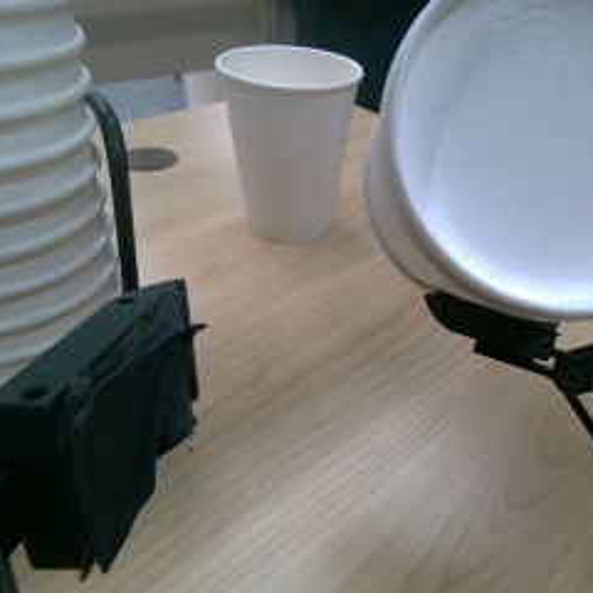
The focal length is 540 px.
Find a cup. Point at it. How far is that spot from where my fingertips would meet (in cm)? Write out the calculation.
Where the fingertips would meet: pixel (425, 332), depth ~ 11.4 cm
Cup: pixel (295, 90), depth ~ 29.3 cm
Ahead = object depth - fingertip depth = 29.3 - 11.4 = 17.9 cm
Right of the fingertips ~ -5.6 cm
Down from the fingertips ~ -12.0 cm
Distance = sqrt(ahead**2 + right**2 + down**2) = sqrt(17.9**2 + (-5.6)**2 + (-12.0)**2) = 22.3 cm
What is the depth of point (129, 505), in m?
0.08
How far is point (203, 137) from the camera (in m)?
0.50
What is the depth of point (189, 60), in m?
1.68
